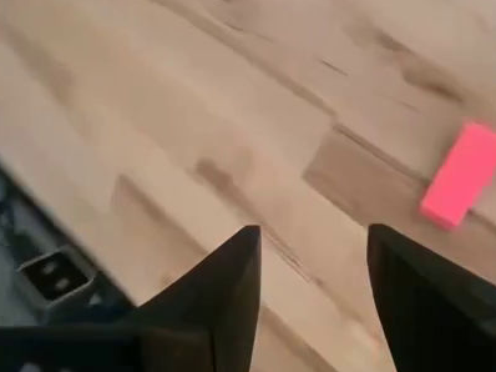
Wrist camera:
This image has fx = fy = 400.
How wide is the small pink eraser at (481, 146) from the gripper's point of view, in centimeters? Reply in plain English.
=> The small pink eraser at (481, 146) is roughly 2.0 centimeters across.
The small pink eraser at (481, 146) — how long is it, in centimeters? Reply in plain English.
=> End to end, the small pink eraser at (481, 146) spans about 4.9 centimeters.
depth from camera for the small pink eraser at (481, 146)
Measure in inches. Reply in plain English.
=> The small pink eraser at (481, 146) sits 7.0 inches from the camera.
